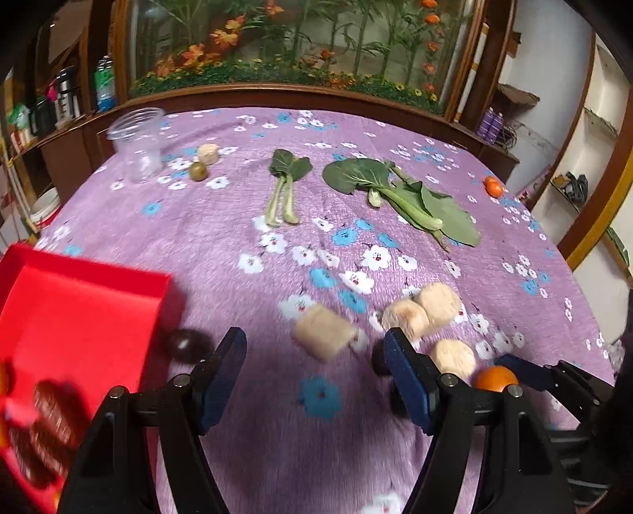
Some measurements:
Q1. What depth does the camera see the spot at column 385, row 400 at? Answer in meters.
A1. 0.130 m

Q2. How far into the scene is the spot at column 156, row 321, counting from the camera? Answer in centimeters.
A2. 10.8 cm

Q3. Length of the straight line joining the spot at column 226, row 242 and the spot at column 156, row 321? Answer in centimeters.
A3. 10.0 cm

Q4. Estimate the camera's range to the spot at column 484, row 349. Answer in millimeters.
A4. 161 mm

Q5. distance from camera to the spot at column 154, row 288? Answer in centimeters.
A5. 13.5 cm

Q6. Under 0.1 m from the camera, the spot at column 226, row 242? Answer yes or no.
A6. no

